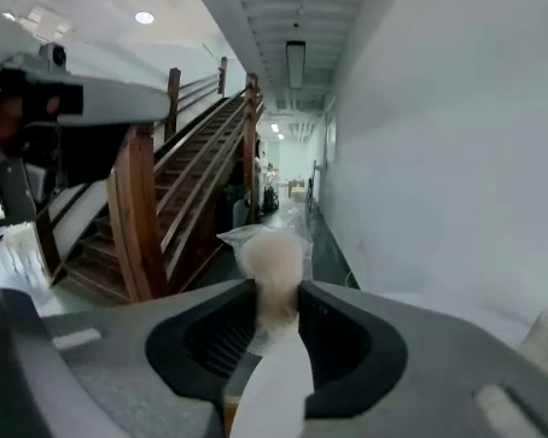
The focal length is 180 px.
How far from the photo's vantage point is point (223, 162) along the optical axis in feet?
6.66

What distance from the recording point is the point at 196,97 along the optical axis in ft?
9.84

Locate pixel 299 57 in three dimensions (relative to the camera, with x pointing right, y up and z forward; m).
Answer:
(0.288, 1.750, 1.493)

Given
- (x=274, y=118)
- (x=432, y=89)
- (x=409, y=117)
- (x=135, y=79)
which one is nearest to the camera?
(x=432, y=89)

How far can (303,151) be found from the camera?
3947mm

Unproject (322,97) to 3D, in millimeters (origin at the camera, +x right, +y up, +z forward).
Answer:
(1009, 2453, 3088)

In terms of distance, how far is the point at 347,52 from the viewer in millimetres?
1483

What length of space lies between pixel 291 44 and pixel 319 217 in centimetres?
282.4

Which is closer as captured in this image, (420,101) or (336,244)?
(420,101)

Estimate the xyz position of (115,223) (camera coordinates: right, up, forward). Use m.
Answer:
(-0.706, -0.045, 0.662)

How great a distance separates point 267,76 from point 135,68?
6.788 feet

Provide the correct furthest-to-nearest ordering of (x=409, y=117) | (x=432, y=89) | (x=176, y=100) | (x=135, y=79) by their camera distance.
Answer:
(x=176, y=100), (x=135, y=79), (x=409, y=117), (x=432, y=89)

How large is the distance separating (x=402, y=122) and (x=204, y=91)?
13.260 ft

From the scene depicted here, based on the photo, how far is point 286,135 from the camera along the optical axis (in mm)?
3800

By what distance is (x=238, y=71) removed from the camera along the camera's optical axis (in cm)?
358.4

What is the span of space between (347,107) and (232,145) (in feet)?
4.93

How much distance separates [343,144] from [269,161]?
227.3 centimetres

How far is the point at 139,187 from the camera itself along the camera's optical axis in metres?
0.66

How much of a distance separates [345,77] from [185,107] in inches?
106.94

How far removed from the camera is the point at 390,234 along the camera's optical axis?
0.94 meters

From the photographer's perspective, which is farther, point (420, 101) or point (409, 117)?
point (409, 117)

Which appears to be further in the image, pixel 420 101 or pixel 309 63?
pixel 309 63

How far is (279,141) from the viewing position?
385.4cm
